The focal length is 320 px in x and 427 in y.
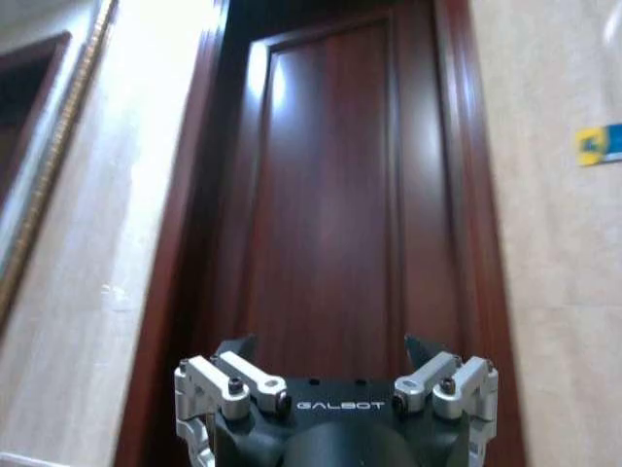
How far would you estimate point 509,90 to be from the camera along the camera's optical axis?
2.216 ft

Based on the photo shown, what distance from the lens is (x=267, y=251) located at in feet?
2.822

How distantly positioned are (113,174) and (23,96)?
2.966ft

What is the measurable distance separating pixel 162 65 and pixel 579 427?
1.334 metres

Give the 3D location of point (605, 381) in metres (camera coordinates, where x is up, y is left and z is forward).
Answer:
(-0.167, -0.453, 0.479)

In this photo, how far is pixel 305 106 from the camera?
988mm

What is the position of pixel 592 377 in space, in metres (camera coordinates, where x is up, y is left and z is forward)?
(-0.164, -0.439, 0.486)

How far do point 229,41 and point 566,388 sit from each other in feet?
3.741

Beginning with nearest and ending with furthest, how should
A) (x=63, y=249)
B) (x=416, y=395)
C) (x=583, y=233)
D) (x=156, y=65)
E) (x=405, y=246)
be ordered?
(x=416, y=395) < (x=583, y=233) < (x=405, y=246) < (x=63, y=249) < (x=156, y=65)

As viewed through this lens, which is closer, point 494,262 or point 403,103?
point 494,262

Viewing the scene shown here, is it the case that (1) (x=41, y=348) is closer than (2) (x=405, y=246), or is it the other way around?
(2) (x=405, y=246)

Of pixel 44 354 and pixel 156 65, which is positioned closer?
pixel 44 354

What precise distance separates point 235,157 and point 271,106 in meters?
0.173

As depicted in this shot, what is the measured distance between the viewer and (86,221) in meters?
0.994

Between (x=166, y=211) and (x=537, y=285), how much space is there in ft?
2.812

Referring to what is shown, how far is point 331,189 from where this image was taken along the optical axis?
0.862 m

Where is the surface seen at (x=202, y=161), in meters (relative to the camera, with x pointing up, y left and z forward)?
(0.167, 0.319, 0.920)

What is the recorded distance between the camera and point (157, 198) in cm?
93.5

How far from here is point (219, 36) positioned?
3.411 feet

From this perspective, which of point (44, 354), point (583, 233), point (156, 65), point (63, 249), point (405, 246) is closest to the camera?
point (583, 233)

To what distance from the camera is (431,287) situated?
27.50 inches

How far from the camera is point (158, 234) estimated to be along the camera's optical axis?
0.836m

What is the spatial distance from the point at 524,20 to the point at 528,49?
65 millimetres
